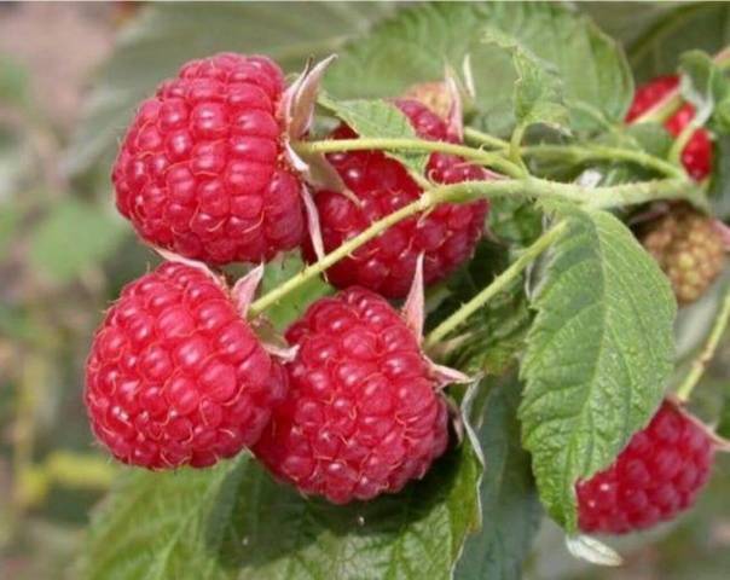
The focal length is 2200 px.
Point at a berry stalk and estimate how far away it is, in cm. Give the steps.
Position in the image: (492, 192)
Opposite edges: (253, 305), (688, 181)
Size in the image = sqrt((688 - 253)^2 + (305 - 181)^2) = 452 px
Actual size ≈ 4.3 cm
Distance from the camera = focal length * actual size / size in the image = 2200 * 4.3 / 452 = 20.9 cm
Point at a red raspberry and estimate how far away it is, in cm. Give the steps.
Position in the image: (355, 404)
Opposite edges: (343, 503), (365, 290)
Size in the image = sqrt((365 - 343)^2 + (503 - 290)^2) = 214 px
Actual size ≈ 2.0 cm
Distance from the camera = focal length * actual size / size in the image = 2200 * 2.0 / 214 = 20.6 cm
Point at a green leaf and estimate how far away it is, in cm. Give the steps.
Position in the image: (592, 354)
Opposite edges: (561, 521), (616, 219)
Size in the image = sqrt((616 - 561)^2 + (521 - 219)^2) = 307 px
Actual size ≈ 2.8 cm
Distance from the camera = focal length * actual size / size in the image = 2200 * 2.8 / 307 = 20.1 cm
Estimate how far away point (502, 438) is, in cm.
22.9
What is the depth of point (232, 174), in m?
0.206
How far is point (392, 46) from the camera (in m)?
0.263
